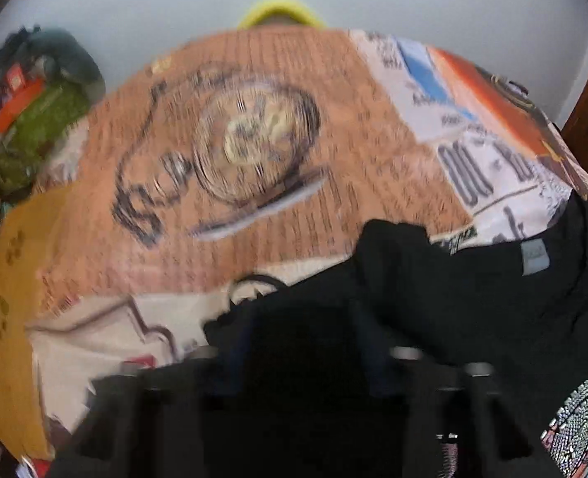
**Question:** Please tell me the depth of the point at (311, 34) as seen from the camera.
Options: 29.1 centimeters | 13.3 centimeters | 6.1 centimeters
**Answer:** 29.1 centimeters

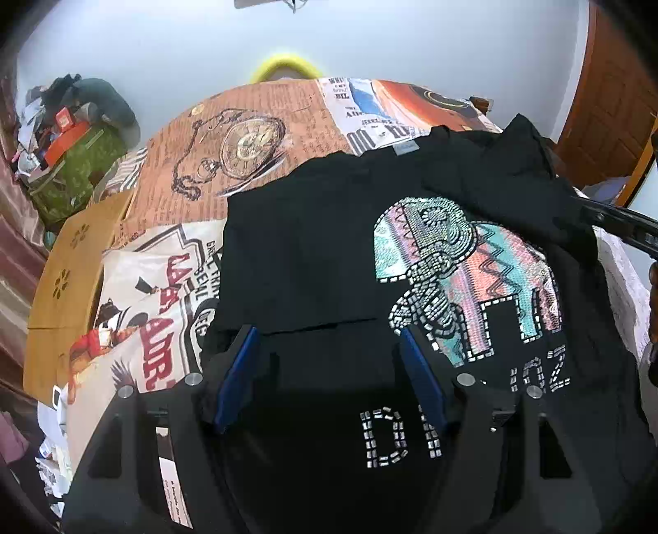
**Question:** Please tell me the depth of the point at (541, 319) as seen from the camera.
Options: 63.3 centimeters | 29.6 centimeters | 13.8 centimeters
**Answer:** 13.8 centimeters

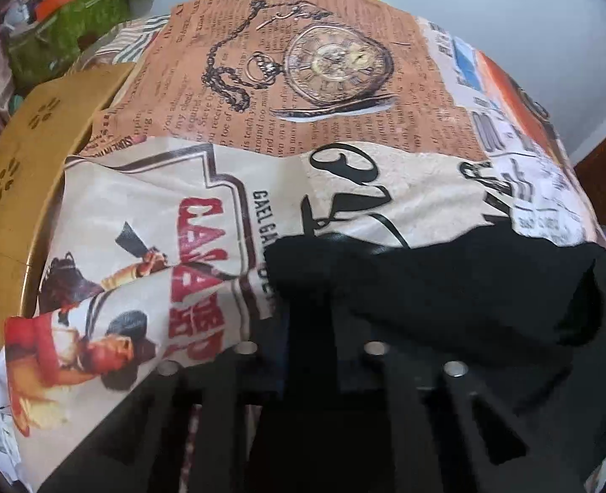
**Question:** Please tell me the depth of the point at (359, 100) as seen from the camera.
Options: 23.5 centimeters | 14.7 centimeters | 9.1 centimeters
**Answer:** 23.5 centimeters

